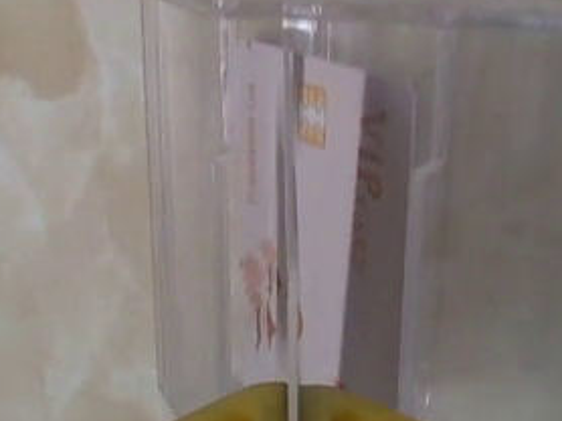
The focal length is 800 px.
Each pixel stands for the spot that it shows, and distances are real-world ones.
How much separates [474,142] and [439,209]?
0.71 inches

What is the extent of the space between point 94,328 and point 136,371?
0.051 ft

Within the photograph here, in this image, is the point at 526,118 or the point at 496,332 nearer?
the point at 526,118

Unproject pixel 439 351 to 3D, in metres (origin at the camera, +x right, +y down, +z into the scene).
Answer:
(0.040, 0.035, 0.206)

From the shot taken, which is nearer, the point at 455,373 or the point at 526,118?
the point at 526,118

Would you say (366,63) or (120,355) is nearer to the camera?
(366,63)

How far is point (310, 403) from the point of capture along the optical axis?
87mm

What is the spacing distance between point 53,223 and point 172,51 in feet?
0.162

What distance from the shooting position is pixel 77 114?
17.7 cm

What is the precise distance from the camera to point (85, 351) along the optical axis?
19.9 cm

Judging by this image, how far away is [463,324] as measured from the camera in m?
0.204

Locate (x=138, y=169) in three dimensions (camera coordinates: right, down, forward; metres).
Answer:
(-0.033, -0.010, 0.183)

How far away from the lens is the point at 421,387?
210 millimetres

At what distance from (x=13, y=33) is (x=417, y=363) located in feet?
0.413

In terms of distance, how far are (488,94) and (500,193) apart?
25 millimetres

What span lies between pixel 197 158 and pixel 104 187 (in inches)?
0.88

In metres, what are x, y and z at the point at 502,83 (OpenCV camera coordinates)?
(0.051, -0.029, 0.181)

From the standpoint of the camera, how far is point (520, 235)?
0.195 m

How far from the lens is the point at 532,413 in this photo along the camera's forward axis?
21.5 cm

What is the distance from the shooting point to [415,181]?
187 millimetres

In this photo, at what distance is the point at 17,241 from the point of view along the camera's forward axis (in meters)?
0.188
